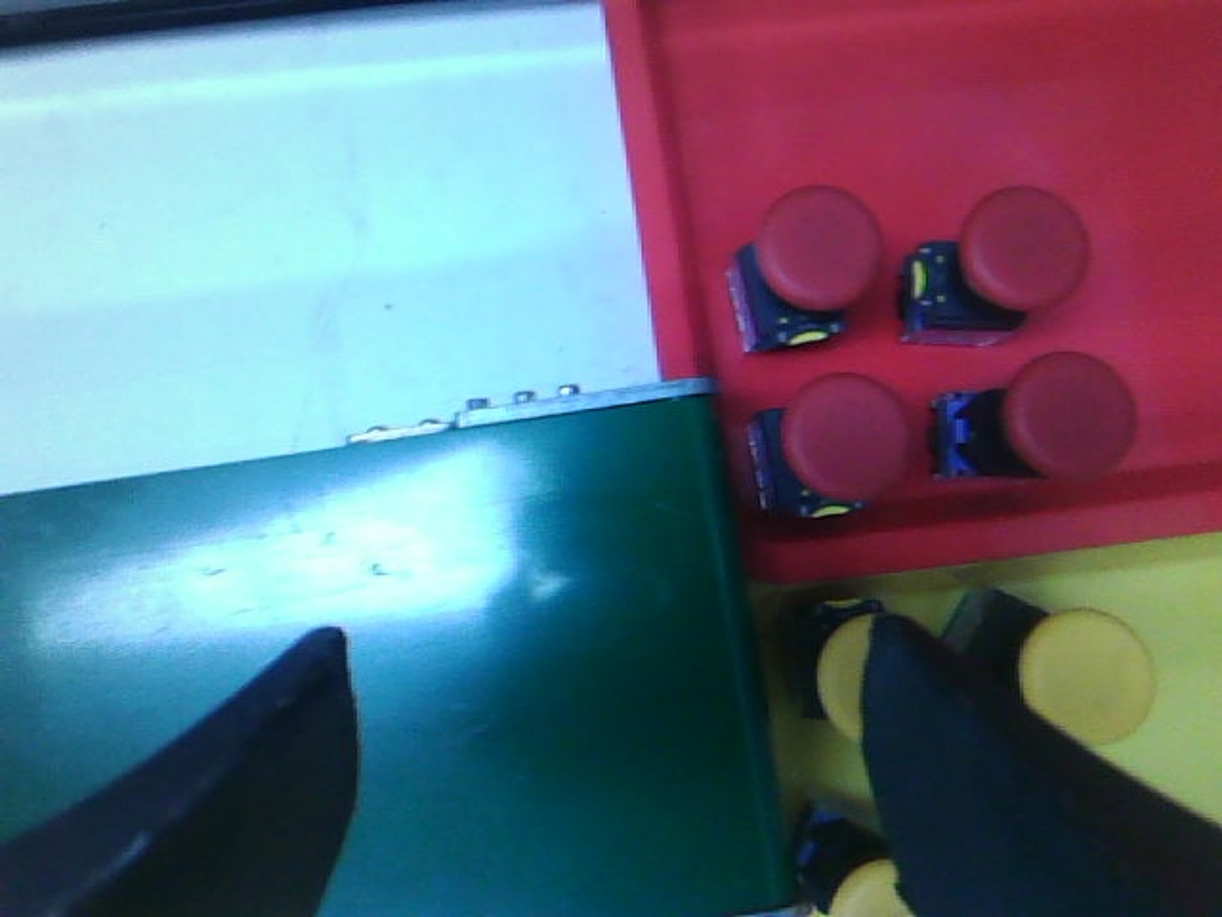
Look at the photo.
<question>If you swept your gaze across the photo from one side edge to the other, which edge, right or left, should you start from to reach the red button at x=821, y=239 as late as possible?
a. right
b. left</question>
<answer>b</answer>
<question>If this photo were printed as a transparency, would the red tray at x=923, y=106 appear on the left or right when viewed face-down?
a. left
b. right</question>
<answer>a</answer>
